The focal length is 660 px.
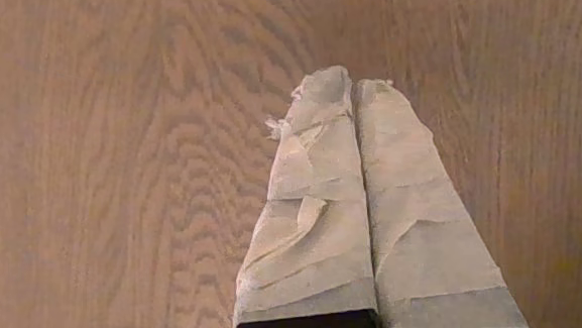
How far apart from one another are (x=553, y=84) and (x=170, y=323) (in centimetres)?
39.3

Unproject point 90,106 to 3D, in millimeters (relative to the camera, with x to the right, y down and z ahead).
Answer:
(-177, -51, 575)

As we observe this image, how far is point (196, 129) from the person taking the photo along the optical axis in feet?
1.88

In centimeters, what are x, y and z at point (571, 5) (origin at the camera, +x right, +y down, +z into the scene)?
(23.6, -13.3, 54.4)

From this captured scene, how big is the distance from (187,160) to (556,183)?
319 millimetres

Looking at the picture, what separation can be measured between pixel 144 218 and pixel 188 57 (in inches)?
5.84

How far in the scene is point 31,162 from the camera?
585mm

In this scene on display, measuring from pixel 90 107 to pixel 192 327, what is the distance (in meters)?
0.22

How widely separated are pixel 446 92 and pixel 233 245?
22.8 centimetres

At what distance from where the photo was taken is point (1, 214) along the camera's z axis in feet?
1.95

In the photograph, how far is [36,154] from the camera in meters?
0.58

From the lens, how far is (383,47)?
556 millimetres

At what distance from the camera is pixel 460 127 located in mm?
562

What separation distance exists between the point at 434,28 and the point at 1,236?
16.78 inches

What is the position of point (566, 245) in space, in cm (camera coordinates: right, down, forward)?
(23.7, 7.0, 57.1)

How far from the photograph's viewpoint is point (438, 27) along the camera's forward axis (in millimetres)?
552

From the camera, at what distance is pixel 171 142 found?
1.890 ft

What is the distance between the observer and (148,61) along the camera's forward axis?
0.57m
